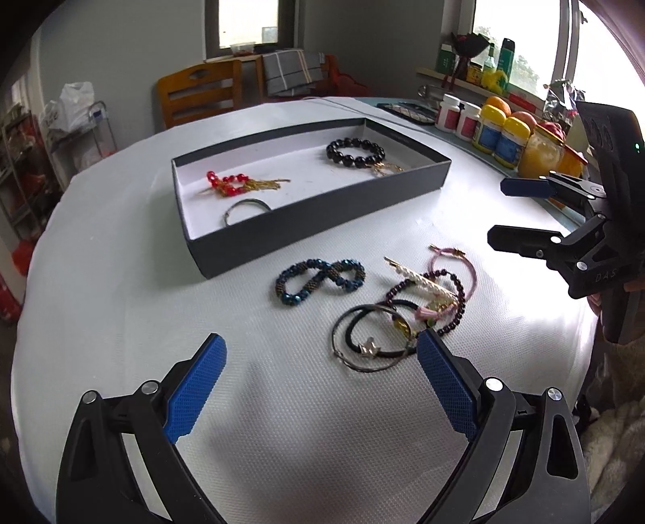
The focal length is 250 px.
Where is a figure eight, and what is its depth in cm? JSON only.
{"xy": [321, 278], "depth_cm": 17.6}
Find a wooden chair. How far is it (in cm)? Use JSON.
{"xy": [202, 94], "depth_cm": 86.4}
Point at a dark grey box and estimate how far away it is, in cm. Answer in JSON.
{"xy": [323, 209], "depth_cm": 19.5}
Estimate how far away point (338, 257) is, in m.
0.197
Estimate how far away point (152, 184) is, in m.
0.276
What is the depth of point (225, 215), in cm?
22.0
